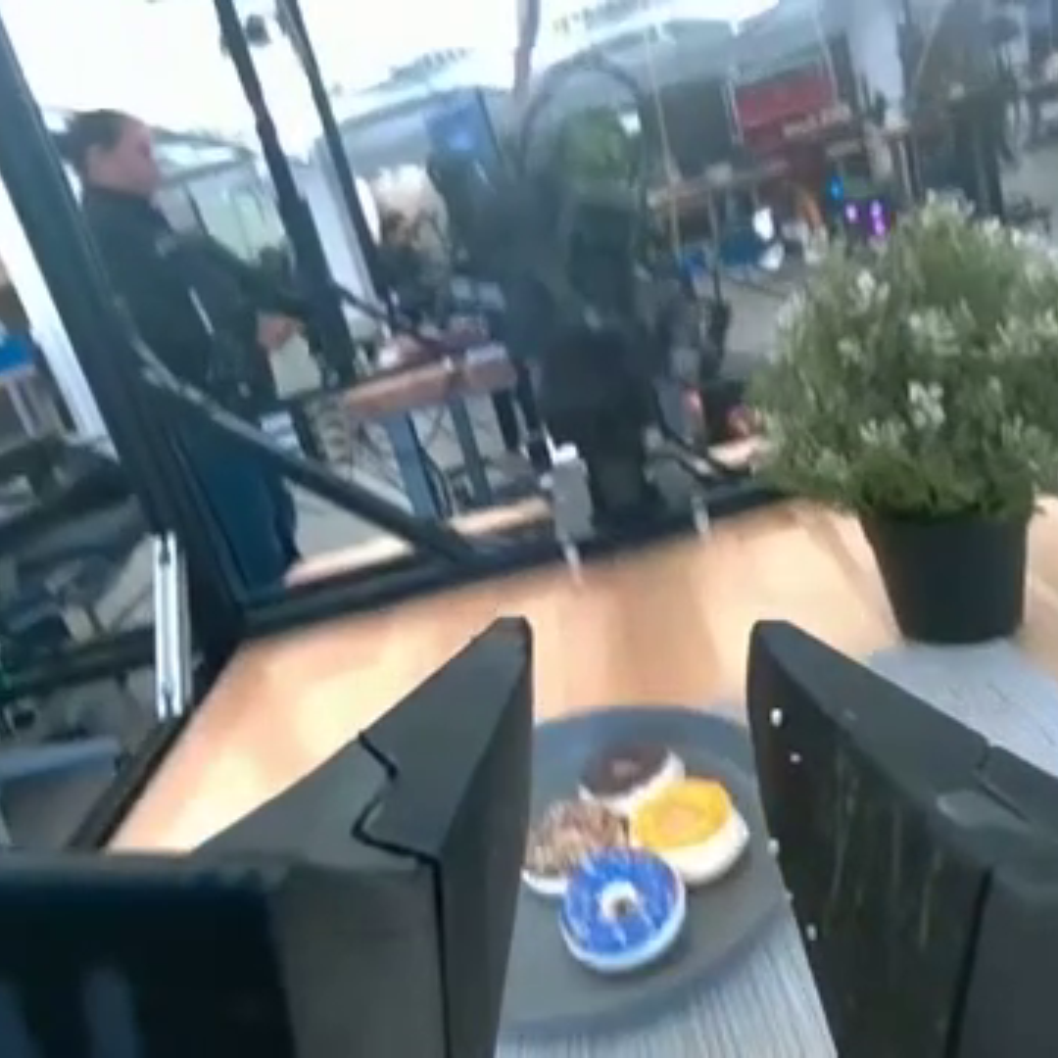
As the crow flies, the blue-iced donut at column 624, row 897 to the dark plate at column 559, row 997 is 2 inches.
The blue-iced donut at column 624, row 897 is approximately 2 inches in width.
